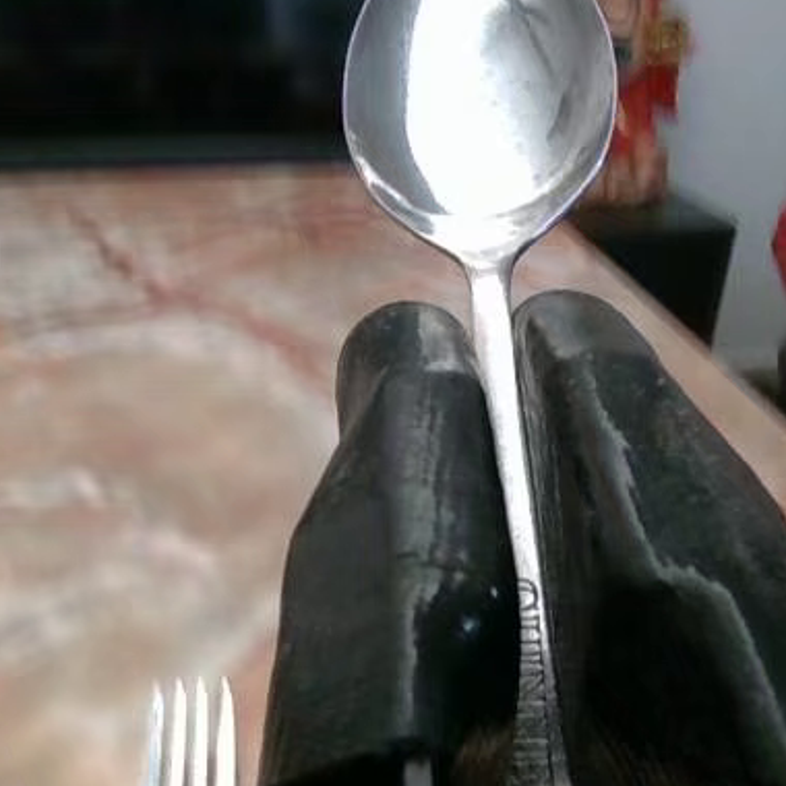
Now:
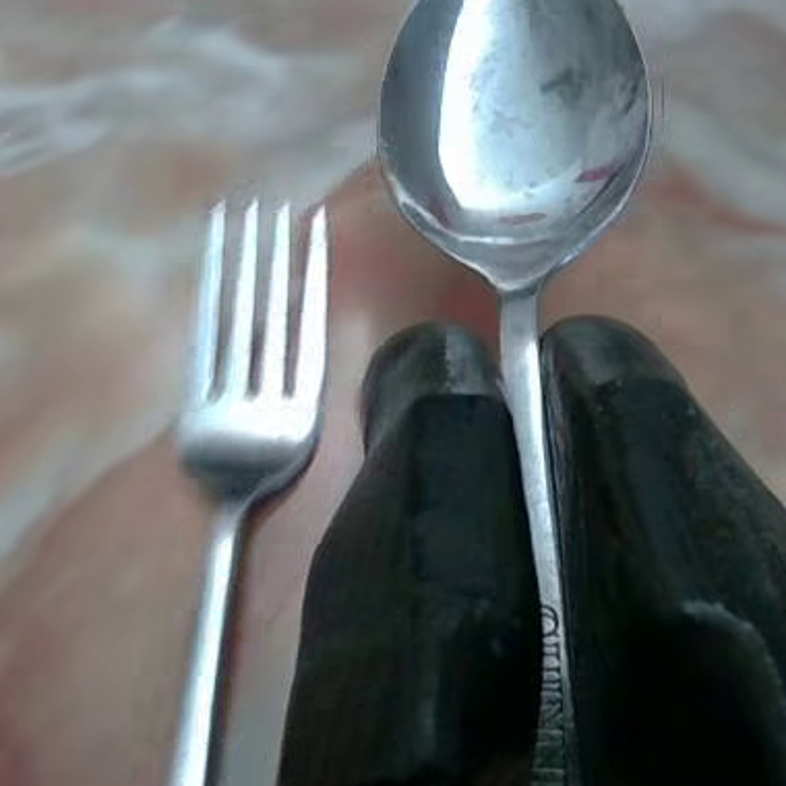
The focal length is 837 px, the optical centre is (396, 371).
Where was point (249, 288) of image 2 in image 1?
[181, 745]
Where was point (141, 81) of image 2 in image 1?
[111, 582]
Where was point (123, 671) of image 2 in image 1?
out of view
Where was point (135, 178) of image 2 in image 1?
[103, 663]
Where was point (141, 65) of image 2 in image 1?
[111, 568]
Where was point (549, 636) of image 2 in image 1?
on the gripper
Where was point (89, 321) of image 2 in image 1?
[66, 785]
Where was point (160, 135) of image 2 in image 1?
[123, 625]
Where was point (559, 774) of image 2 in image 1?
on the gripper
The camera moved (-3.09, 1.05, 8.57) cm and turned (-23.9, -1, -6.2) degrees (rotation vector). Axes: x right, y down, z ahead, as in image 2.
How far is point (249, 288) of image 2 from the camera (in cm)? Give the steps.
In image 1: (181, 745)
Lens distortion: small
With the camera's turn undone = (181, 745) rotated by (23.9, 1, 6.2) degrees = (196, 352)
Parallax in y = 352 − 288 = 64 px
Pixels from centre = 352 − 371 = -19 px
Depth = (focal length × move down − pixels from centre × move ahead) ÷ parallax = (837 × 1.05 − (-19) × 8.57) ÷ 64 = (878.85 − (-162.83)) ÷ 64 = 1041.68 ÷ 64 = 16.3 cm
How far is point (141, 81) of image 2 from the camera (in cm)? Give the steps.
In image 1: (111, 582)
Lens distortion: small
With the camera's turn undone = (111, 582) rotated by (23.9, 1, 6.2) degrees = (128, 197)
Parallax in y = 197 − 81 = 116 px
Pixels from centre = 197 − 371 = -174 px
Depth = (focal length × move down − pixels from centre × move ahead) ÷ parallax = (837 × 1.05 − (-174) × 8.57) ÷ 116 = (878.85 − (-1491.18)) ÷ 116 = 2370.03 ÷ 116 = 20.4 cm
